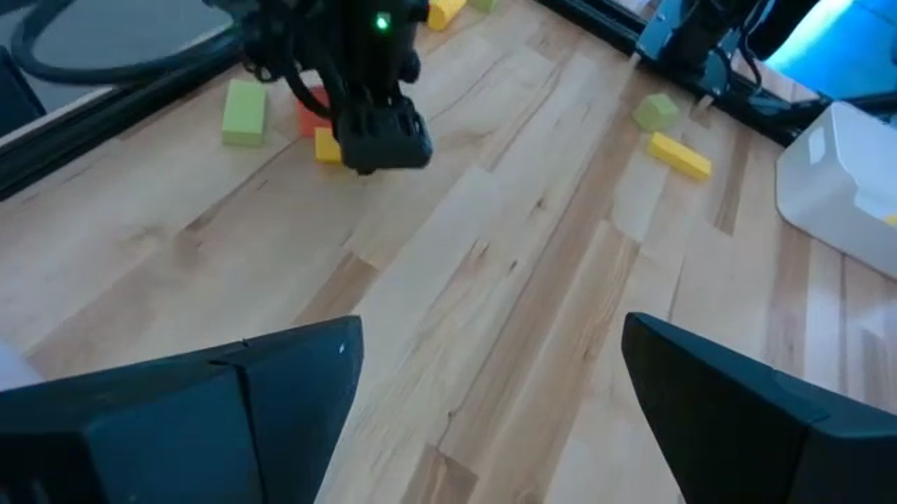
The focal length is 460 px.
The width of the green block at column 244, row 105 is 3.0 centimeters.
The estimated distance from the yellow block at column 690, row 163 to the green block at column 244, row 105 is 44.9 centimeters.
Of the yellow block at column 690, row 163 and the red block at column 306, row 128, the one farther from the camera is the yellow block.
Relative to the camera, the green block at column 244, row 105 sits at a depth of 37.0 centimeters.
